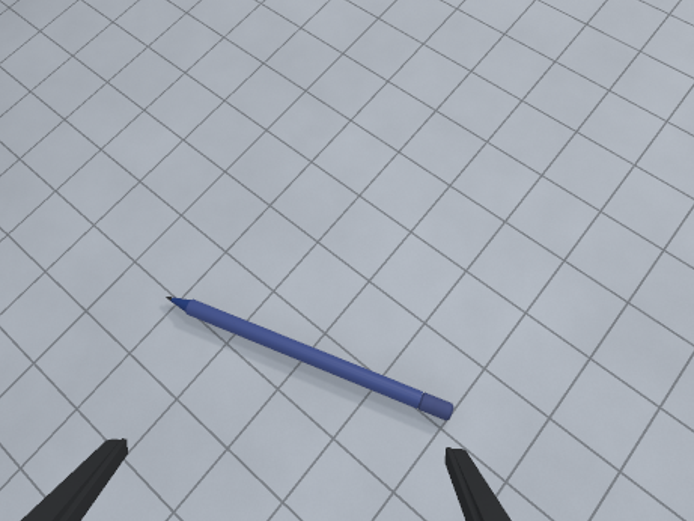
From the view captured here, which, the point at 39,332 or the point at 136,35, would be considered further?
the point at 136,35

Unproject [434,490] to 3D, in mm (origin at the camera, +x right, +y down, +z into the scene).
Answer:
(36, 95, 210)

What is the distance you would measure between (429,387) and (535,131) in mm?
145

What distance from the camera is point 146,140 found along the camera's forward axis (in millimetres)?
280

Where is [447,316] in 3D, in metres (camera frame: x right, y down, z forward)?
(0.047, 0.026, 0.236)

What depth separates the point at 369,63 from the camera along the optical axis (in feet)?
0.952

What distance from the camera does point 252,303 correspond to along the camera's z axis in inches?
9.58

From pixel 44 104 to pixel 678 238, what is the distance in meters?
0.346

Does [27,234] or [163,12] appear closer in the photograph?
[27,234]

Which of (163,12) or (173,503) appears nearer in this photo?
(173,503)

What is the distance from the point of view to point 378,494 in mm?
211

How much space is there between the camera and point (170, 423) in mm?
225

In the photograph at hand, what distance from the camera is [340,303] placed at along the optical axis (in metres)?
0.241

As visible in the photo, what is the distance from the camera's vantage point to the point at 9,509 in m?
0.216

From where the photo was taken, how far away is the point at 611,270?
0.240 meters

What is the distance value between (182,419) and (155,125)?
6.34 inches

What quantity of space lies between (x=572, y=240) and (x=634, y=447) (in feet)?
0.309

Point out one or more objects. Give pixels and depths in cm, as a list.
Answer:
- pen [316,359]: 22.4 cm
